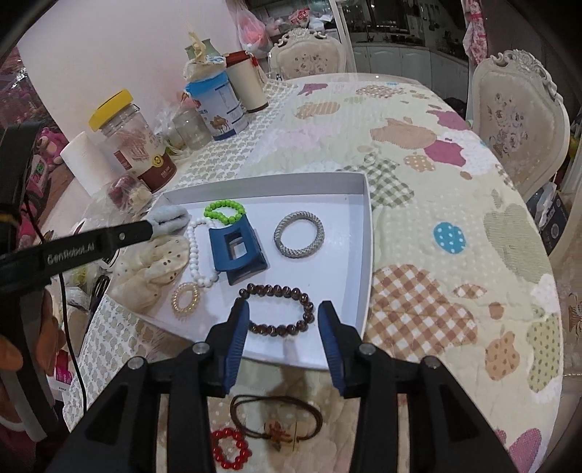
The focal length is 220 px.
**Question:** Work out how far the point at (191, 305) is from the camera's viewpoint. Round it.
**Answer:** approximately 23 cm

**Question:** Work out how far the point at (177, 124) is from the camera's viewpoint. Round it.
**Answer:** approximately 47 cm

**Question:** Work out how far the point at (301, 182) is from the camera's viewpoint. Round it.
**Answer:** approximately 27 cm

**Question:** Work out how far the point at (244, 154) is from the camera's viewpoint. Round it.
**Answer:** approximately 40 cm

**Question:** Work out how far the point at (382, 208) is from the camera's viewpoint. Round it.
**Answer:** approximately 24 cm

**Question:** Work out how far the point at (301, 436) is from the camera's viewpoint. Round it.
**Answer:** approximately 13 cm

